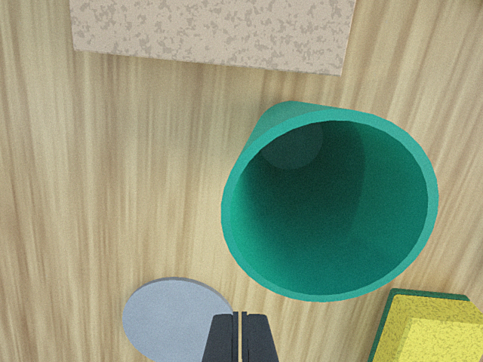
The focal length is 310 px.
the cup vertical offset from gripper line, tool frame	up: 1.1 cm
gripper-frame vertical shift to the sponge at (428,328)	down: 8.9 cm
axial distance tip to the box at (219,32)	8.9 cm
